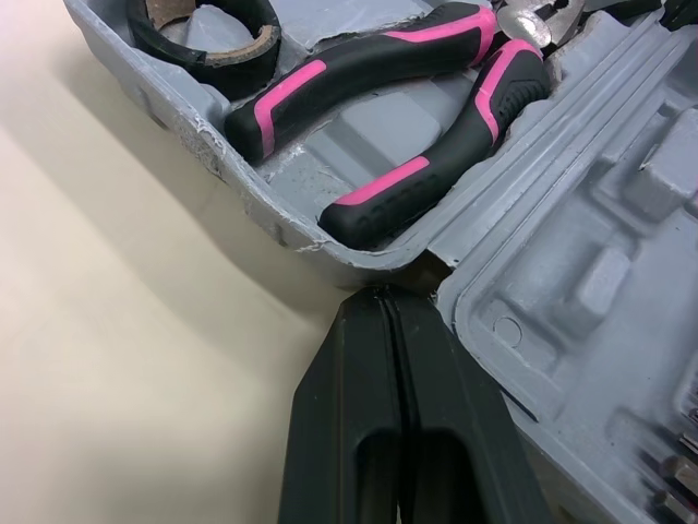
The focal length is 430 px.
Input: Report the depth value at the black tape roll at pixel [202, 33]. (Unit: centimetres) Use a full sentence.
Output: From where the picture was taken, the black tape roll at pixel [202, 33] is about 12.4 centimetres away.
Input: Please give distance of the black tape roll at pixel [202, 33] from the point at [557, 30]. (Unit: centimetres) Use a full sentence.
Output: A string stretched from the black tape roll at pixel [202, 33] to the point at [557, 30] would measure 12.4 centimetres.
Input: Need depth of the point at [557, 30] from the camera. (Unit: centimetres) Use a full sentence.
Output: The point at [557, 30] has a depth from the camera of 15.3 centimetres.
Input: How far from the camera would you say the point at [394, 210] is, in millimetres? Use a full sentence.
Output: From where the picture was taken, the point at [394, 210] is about 100 millimetres away.
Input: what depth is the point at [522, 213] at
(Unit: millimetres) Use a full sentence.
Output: From where the picture was taken, the point at [522, 213] is about 106 millimetres away.
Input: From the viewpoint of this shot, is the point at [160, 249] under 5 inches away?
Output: yes
